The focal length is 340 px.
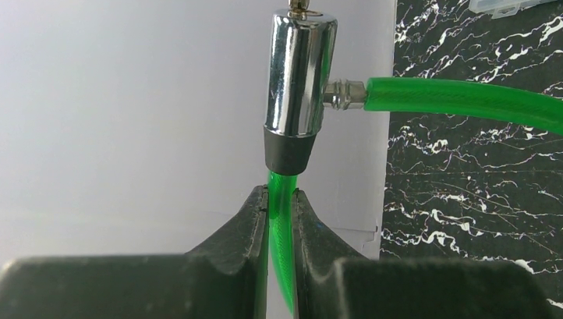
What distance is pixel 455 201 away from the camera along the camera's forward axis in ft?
1.883

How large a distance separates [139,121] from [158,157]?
0.083 meters

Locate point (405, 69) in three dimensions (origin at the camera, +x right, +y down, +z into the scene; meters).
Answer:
(0.287, -0.207, 0.771)

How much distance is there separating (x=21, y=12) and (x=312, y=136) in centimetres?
78.1

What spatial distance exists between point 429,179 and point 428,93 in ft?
1.917

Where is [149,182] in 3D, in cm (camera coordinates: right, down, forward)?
(-27.1, 4.8, 69.2)

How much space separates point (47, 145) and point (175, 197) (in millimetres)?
261

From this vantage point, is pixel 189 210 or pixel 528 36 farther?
pixel 189 210

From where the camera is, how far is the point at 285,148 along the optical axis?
0.399 feet

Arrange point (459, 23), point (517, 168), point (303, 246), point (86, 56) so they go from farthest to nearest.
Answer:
point (86, 56)
point (459, 23)
point (517, 168)
point (303, 246)

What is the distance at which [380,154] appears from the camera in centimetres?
82.2

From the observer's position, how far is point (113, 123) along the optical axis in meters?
0.679

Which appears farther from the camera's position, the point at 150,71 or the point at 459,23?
the point at 150,71

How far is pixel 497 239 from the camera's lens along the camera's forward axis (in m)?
0.487

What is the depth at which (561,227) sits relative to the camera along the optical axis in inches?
15.90

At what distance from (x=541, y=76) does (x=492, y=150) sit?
0.122m

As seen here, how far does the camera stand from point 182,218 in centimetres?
70.5

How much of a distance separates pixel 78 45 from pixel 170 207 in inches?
14.61

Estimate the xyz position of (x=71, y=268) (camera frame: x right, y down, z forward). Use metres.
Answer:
(-0.021, 0.011, 0.033)

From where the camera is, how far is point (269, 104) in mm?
117

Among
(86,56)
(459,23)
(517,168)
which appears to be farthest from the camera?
(86,56)

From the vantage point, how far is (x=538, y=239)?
430 millimetres

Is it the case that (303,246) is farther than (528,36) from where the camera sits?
No
